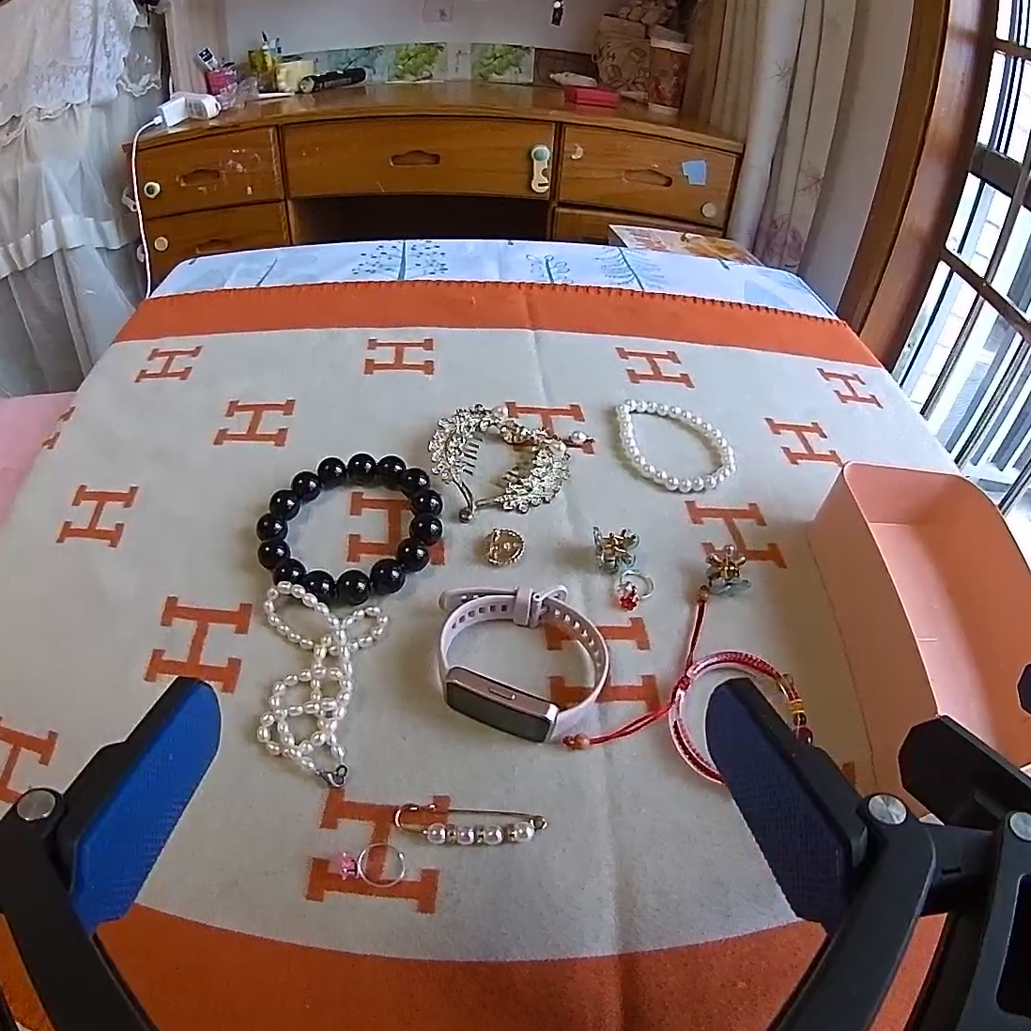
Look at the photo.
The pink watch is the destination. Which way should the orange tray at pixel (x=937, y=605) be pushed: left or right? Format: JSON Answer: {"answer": "left"}
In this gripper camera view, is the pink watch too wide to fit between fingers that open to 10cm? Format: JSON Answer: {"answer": false}
